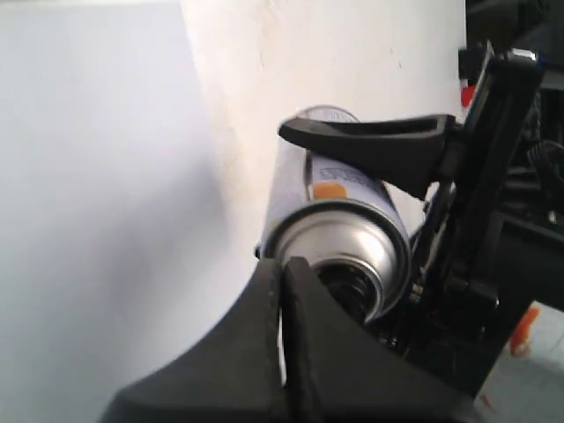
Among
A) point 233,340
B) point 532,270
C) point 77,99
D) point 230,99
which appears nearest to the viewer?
point 233,340

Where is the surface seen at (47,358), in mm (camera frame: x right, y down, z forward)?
(-119, 85, 223)

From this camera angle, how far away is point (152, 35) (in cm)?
25.7

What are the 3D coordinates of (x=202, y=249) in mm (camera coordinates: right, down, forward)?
(-54, 40, 299)

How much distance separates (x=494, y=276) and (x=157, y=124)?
0.650ft

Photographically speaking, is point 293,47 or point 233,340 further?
point 293,47

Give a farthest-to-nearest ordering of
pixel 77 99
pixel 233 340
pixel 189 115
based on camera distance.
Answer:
pixel 189 115
pixel 77 99
pixel 233 340

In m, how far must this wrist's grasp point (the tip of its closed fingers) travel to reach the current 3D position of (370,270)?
0.050

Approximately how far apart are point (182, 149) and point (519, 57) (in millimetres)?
191

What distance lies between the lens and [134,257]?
0.258 metres

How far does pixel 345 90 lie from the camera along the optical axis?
429 millimetres

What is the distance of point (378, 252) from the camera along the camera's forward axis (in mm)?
165

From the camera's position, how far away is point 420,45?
0.566m

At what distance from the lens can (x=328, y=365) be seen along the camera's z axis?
66 millimetres

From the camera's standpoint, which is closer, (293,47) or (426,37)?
(293,47)

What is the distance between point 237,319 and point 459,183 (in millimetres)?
154

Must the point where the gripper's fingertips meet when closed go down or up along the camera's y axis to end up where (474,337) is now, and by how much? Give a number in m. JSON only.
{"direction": "down", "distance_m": 0.029}

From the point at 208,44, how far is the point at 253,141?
77 mm

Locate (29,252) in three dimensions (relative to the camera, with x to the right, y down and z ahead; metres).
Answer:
(-0.122, 0.029, 0.213)

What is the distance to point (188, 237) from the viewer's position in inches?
11.37

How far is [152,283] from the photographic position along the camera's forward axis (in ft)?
0.883

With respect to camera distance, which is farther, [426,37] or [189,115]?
[426,37]

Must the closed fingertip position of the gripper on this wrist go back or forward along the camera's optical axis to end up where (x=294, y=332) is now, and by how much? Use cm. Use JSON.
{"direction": "back", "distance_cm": 2.9}

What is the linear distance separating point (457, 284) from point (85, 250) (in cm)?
18.7

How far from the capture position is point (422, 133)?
0.687ft

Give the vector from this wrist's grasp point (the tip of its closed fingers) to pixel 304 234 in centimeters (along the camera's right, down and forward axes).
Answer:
(0.8, -1.5, 4.6)

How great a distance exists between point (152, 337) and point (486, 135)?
221 mm
